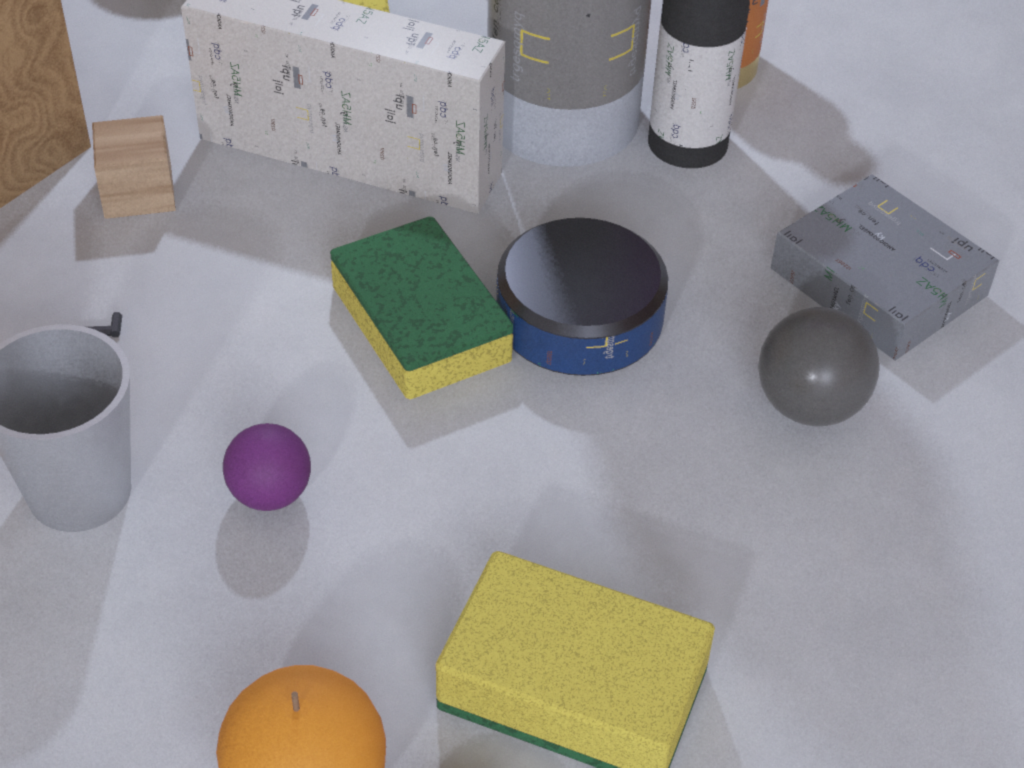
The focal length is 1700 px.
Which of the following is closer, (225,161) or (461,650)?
(461,650)

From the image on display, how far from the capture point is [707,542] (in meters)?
0.771

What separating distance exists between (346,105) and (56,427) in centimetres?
23.6

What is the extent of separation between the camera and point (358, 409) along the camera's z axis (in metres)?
0.820

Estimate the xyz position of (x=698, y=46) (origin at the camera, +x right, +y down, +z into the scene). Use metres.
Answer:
(0.097, -0.176, 0.885)

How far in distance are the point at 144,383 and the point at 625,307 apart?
0.778ft

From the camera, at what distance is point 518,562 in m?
0.720

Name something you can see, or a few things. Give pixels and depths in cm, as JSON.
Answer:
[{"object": "ball", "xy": [266, 467], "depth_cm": 74.9}]

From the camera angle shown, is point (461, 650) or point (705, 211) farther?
point (705, 211)

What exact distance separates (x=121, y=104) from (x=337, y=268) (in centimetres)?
20.7

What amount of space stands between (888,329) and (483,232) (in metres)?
0.219

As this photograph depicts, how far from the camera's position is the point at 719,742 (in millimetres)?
702

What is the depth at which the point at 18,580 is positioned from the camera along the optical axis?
0.748 metres

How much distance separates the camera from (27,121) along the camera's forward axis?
0.896 metres

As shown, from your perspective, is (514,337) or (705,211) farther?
(705,211)

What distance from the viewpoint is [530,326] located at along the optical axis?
2.690 ft

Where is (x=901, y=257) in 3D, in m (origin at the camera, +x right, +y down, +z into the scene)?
(0.198, -0.064, 0.862)

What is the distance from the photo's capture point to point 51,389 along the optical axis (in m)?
0.766
